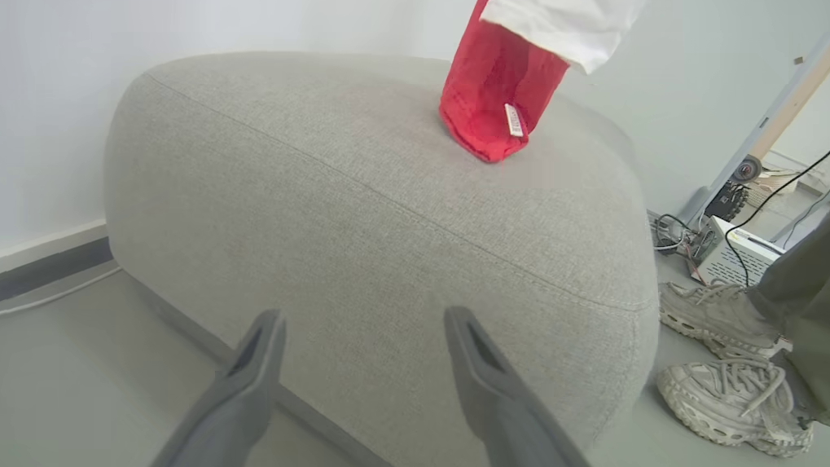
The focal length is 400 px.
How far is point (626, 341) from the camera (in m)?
0.27
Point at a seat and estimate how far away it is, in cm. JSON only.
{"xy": [380, 225], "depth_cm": 29.7}
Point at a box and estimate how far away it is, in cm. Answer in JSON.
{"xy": [734, 253], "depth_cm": 113.8}
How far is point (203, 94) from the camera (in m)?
0.36
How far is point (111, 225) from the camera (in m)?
0.44
